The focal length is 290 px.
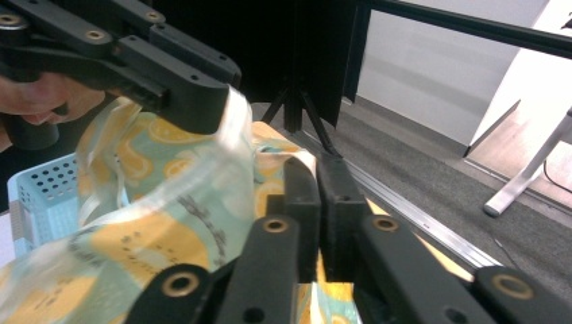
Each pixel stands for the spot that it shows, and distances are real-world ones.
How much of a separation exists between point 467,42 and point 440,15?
1.970 feet

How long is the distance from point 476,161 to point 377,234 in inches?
71.44

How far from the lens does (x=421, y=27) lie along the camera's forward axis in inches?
58.66

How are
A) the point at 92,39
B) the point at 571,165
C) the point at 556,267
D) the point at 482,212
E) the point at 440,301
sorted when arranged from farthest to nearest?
1. the point at 571,165
2. the point at 482,212
3. the point at 556,267
4. the point at 92,39
5. the point at 440,301

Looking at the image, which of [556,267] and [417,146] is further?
[417,146]

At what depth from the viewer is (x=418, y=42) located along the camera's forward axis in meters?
1.534

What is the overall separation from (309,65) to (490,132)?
1.183 metres

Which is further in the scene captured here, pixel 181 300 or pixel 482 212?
pixel 482 212

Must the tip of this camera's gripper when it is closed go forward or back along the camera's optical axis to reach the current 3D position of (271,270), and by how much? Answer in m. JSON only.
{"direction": "back", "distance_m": 0.059}

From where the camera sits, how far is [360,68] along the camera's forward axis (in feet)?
6.165

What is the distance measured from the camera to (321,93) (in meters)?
1.558

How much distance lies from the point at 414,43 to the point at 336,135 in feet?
2.106

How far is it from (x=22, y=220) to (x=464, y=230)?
1.424 m

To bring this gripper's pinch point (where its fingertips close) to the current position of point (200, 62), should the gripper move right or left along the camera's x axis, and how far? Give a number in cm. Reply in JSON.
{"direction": "left", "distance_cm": 4.1}

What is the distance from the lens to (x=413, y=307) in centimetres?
4.6

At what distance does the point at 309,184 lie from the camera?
0.290ft

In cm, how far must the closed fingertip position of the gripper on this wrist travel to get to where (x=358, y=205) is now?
3.7

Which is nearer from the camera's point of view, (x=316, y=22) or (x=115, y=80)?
(x=115, y=80)

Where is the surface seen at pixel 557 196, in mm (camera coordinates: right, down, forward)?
(1301, 167, 1392)

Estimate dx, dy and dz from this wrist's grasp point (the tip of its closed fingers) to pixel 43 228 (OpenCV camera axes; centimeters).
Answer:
(-37.8, 9.6, 33.2)

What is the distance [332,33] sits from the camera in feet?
4.342

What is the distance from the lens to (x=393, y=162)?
61.90 inches

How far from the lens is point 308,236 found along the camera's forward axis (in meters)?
0.077

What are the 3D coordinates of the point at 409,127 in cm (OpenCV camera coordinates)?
(74.7, -20.5, 176.6)

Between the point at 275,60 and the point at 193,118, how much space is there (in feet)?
5.061

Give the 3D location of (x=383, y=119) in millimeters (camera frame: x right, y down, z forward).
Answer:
(626, -268, 1868)

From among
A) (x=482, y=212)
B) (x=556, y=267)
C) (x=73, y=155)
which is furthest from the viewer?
(x=482, y=212)
